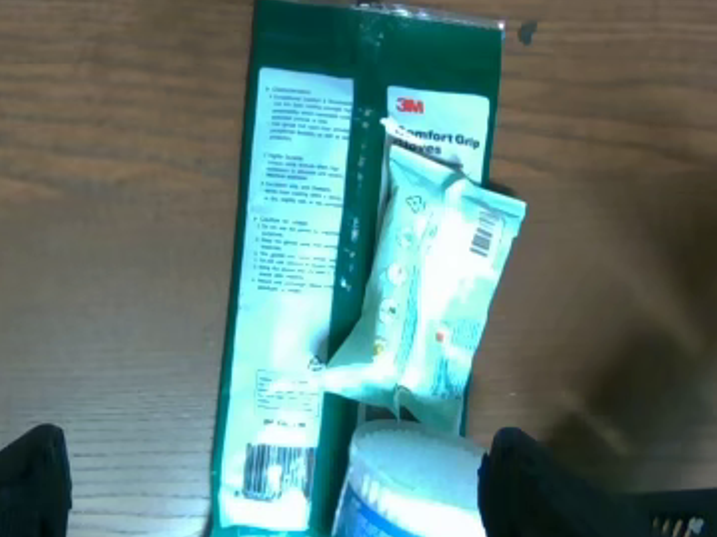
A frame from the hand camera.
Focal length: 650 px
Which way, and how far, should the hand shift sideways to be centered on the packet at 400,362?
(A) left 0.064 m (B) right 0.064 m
(B) right 0.064 m
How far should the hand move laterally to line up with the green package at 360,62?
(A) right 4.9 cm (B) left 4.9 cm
(A) right 4.9 cm
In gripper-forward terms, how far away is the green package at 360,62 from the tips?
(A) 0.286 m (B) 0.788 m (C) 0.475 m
(A) 0.286 m
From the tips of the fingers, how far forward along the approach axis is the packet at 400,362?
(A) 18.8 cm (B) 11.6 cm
(A) 18.8 cm
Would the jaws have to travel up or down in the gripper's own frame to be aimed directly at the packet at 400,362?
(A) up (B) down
(B) down
